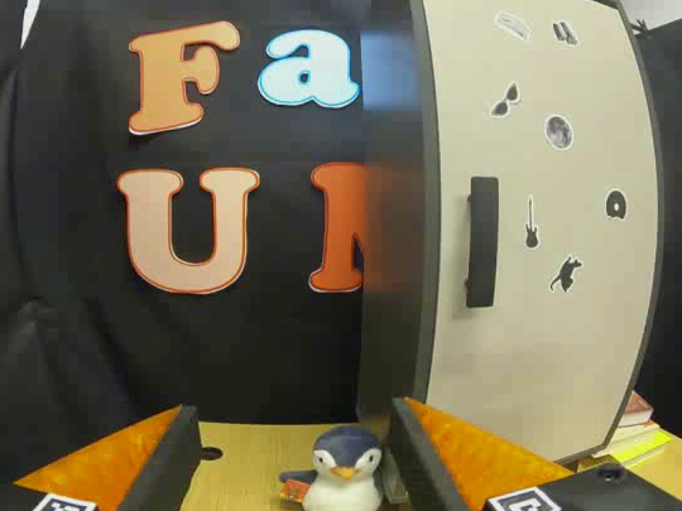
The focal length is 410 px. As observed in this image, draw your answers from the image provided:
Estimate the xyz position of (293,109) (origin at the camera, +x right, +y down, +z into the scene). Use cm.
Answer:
(-10.3, -37.8, 87.4)

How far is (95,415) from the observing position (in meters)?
0.861

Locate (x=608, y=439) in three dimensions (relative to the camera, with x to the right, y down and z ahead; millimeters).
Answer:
(457, 356, 503)

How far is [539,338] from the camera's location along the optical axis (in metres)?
0.461

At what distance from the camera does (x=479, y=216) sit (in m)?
0.400

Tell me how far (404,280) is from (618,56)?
511mm

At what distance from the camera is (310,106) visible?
878 mm

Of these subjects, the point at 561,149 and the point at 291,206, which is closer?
the point at 561,149

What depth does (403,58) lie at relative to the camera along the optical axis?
0.446 m

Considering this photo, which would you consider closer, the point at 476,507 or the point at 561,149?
the point at 476,507

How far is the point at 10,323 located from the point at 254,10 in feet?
3.445

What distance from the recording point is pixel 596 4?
41.9cm

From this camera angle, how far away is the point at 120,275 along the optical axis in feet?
2.847

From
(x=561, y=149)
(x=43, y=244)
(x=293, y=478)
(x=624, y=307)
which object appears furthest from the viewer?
(x=43, y=244)

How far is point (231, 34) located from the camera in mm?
836

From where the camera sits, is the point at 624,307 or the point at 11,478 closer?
the point at 624,307

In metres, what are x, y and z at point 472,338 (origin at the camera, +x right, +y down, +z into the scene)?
(0.151, 0.108, 0.442)

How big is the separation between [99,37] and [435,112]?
0.926m

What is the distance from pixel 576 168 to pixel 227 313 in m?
0.763

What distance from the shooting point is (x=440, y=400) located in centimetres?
45.0

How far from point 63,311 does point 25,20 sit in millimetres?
921

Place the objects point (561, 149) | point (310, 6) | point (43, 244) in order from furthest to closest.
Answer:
point (310, 6), point (43, 244), point (561, 149)

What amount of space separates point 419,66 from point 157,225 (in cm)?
69.8
